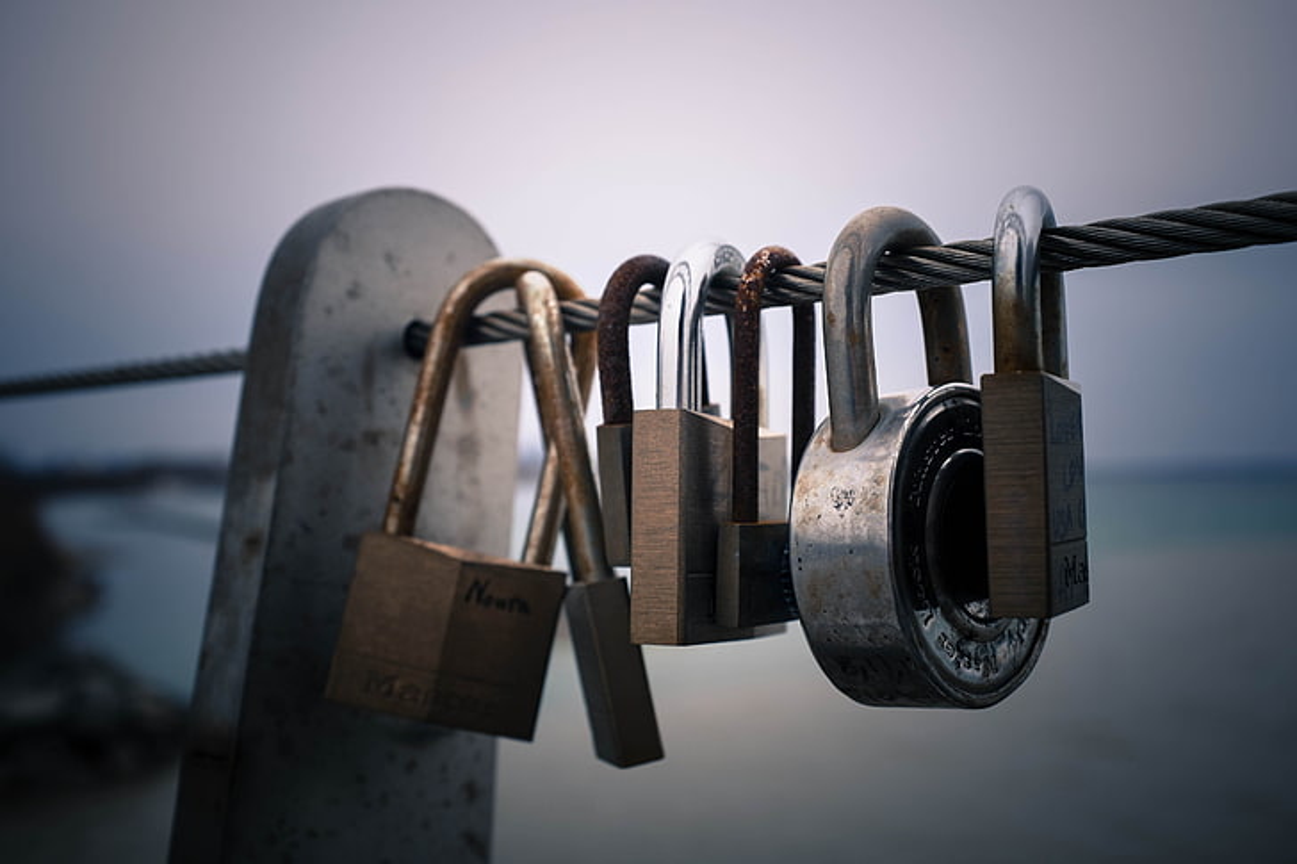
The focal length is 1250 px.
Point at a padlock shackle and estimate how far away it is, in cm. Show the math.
Pixel: (563, 424)
Edges: (531, 271), (595, 578)
Size in pixels = sqrt((595 - 531)^2 + (578 - 271)^2) = 314 px
Physical size ≈ 5.2 cm
Distance = focal length * physical size / size in pixels = 1250 * 5.2 / 314 = 20.7 cm
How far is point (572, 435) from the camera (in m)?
0.206
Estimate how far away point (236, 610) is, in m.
0.231
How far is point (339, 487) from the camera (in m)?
0.240
